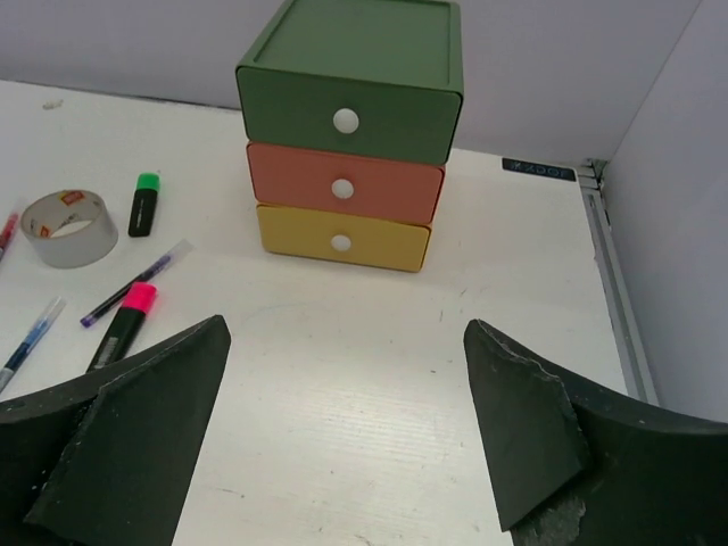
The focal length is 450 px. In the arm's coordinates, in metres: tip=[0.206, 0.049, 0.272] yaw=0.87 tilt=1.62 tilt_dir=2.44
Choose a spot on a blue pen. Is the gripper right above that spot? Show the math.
Blue pen: at (47, 319)
Where the gripper would land: (340, 525)
Error right in the image ~ -0.306 m
Error up in the image ~ 0.179 m
Image right, in the arm's axes = (cos(yaw), sin(yaw)) = (cos(0.87), sin(0.87)) = (0.645, 0.764)
Image up, in the arm's axes = (-sin(yaw), cos(yaw)) = (-0.764, 0.645)
Move = error right * image right + error up * image up = -0.306 * (0.645, 0.764) + 0.179 * (-0.764, 0.645) = (-0.334, -0.118) m
Goal = tip + move = (0.206, 0.049) + (-0.334, -0.118) = (-0.128, -0.069) m
Length of the move = sqrt((-0.334)**2 + (-0.118)**2) = 0.354 m
Lined up (within 0.02 m)? 0.354 >= 0.02, so no
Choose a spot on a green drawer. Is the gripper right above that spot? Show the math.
Green drawer: at (349, 76)
Where the gripper would land: (340, 525)
Error right in the image ~ -0.005 m (measured in the arm's xy plane; from this camera angle, the point appears right of the landing spot)
Error up in the image ~ 0.272 m
Image right, in the arm's axes = (cos(yaw), sin(yaw)) = (cos(0.87), sin(0.87)) = (0.645, 0.764)
Image up, in the arm's axes = (-sin(yaw), cos(yaw)) = (-0.764, 0.645)
Move = error right * image right + error up * image up = -0.005 * (0.645, 0.764) + 0.272 * (-0.764, 0.645) = (-0.211, 0.172) m
Goal = tip + move = (0.206, 0.049) + (-0.211, 0.172) = (-0.005, 0.221) m
Length of the move = sqrt((-0.211)**2 + 0.172**2) = 0.272 m
Lined up (within 0.02 m)? 0.272 >= 0.02, so no
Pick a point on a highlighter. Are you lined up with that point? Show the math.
Highlighter: at (125, 327)
Where the gripper would land: (340, 525)
Error right in the image ~ -0.217 m
Error up in the image ~ 0.165 m
Image right, in the arm's axes = (cos(yaw), sin(yaw)) = (cos(0.87), sin(0.87)) = (0.645, 0.764)
Image up, in the arm's axes = (-sin(yaw), cos(yaw)) = (-0.764, 0.645)
Move = error right * image right + error up * image up = -0.217 * (0.645, 0.764) + 0.165 * (-0.764, 0.645) = (-0.266, -0.059) m
Goal = tip + move = (0.206, 0.049) + (-0.266, -0.059) = (-0.060, -0.010) m
Length of the move = sqrt((-0.266)**2 + (-0.059)**2) = 0.272 m
Lined up (within 0.02 m)? 0.272 >= 0.02, so no
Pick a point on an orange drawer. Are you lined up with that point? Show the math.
Orange drawer: at (291, 176)
Where the gripper would land: (340, 525)
Error right in the image ~ -0.060 m
Error up in the image ~ 0.277 m
Image right, in the arm's axes = (cos(yaw), sin(yaw)) = (cos(0.87), sin(0.87)) = (0.645, 0.764)
Image up, in the arm's axes = (-sin(yaw), cos(yaw)) = (-0.764, 0.645)
Move = error right * image right + error up * image up = -0.060 * (0.645, 0.764) + 0.277 * (-0.764, 0.645) = (-0.250, 0.133) m
Goal = tip + move = (0.206, 0.049) + (-0.250, 0.133) = (-0.044, 0.182) m
Length of the move = sqrt((-0.250)**2 + 0.133**2) = 0.283 m
Lined up (within 0.02 m)? 0.283 >= 0.02, so no
